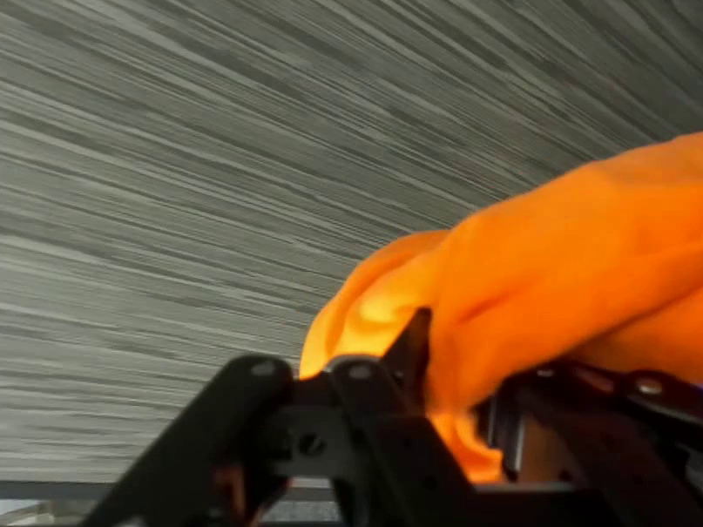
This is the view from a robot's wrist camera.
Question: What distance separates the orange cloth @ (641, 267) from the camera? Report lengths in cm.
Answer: ~13.2 cm

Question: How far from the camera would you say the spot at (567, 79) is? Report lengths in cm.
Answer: ~51.0 cm

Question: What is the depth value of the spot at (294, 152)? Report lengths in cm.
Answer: ~47.1 cm

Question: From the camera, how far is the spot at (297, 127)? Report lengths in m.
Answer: ~0.457 m

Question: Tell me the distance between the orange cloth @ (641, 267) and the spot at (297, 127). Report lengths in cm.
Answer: ~35.3 cm

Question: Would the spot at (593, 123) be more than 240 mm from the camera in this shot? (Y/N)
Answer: Y

